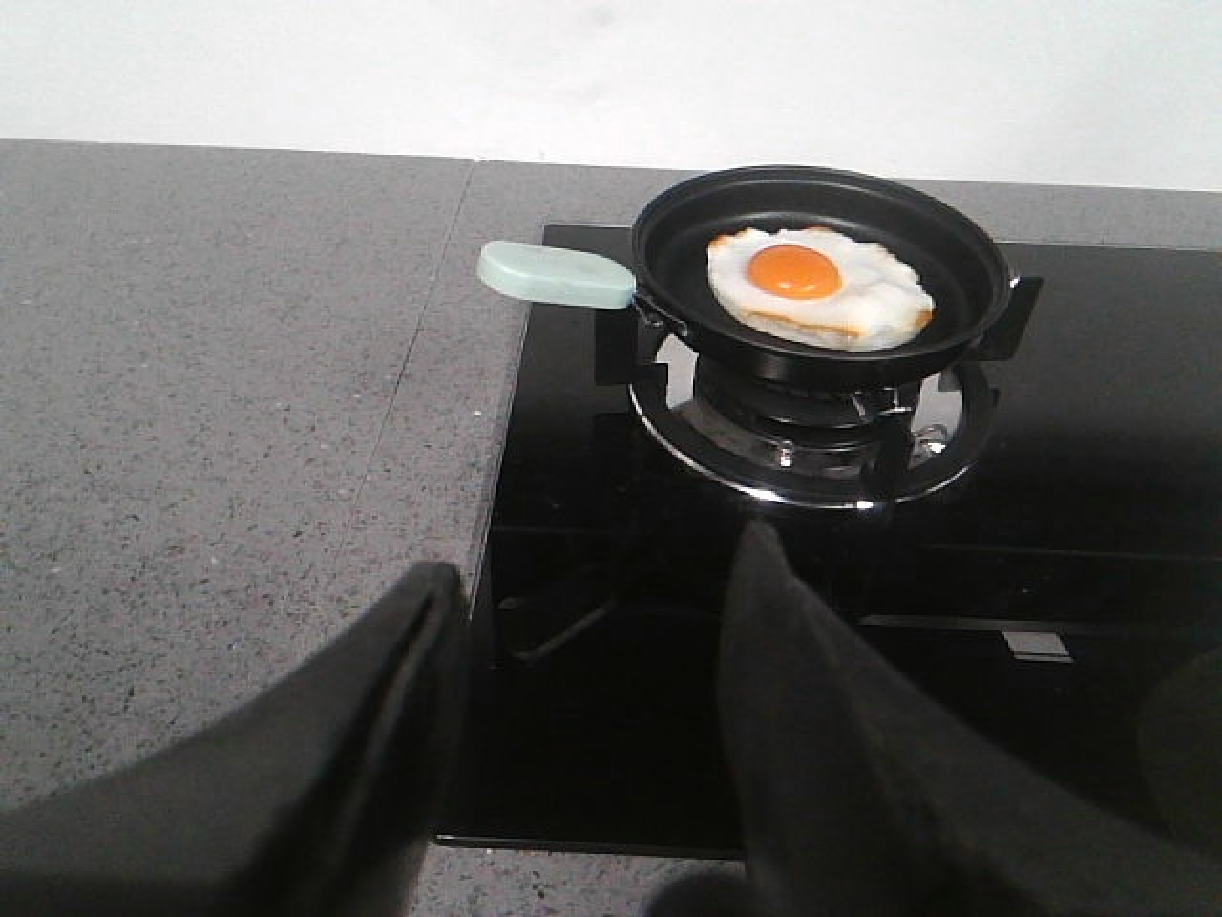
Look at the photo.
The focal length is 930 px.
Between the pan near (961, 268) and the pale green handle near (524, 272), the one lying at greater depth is the pan.
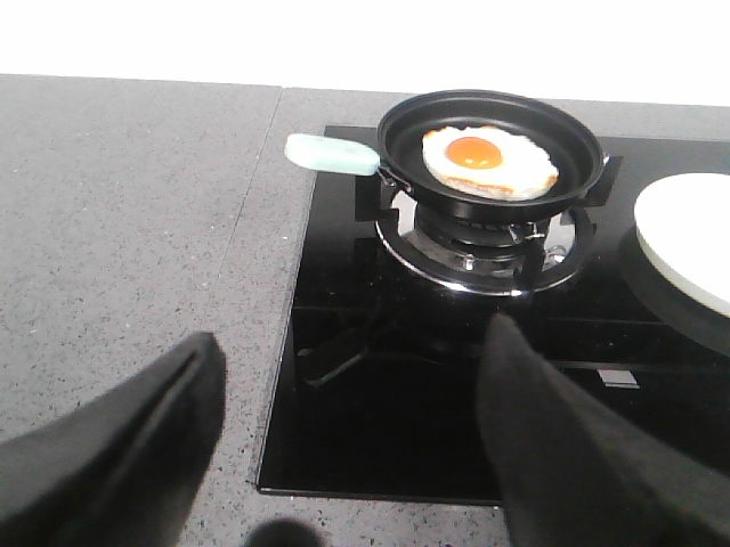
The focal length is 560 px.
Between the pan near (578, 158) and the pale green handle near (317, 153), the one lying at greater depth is the pan.
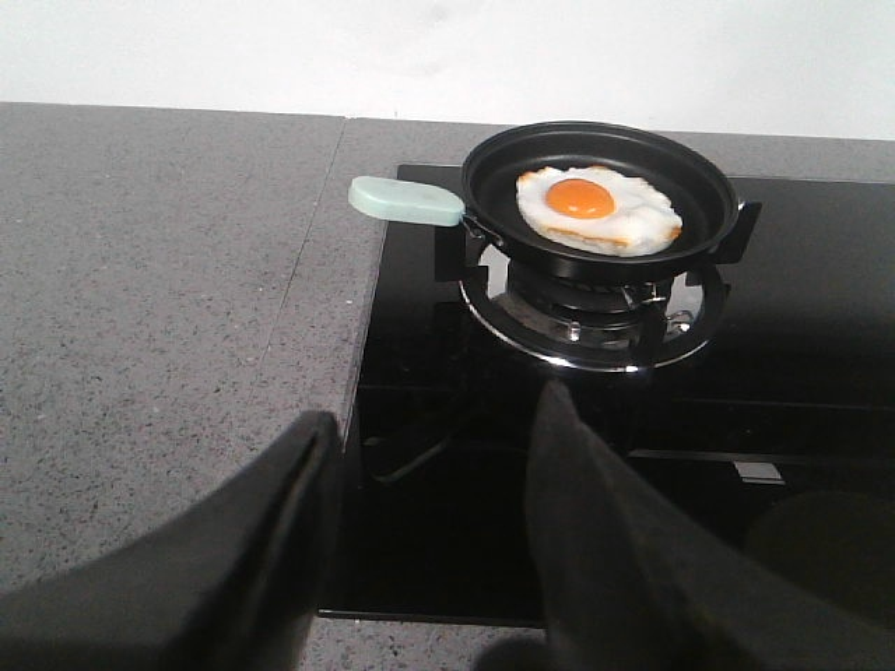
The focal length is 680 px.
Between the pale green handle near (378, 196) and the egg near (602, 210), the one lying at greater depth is the egg.
